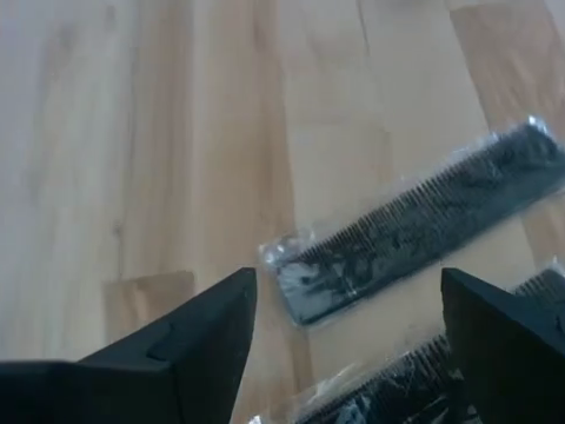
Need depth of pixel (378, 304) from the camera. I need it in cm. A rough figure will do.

14

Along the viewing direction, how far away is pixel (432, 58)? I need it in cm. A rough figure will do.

18

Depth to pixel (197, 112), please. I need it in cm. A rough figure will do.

19

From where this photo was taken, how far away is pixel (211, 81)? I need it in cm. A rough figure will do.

20

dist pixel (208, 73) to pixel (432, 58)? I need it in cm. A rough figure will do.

11

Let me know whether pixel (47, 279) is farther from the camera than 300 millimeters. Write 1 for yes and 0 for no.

0

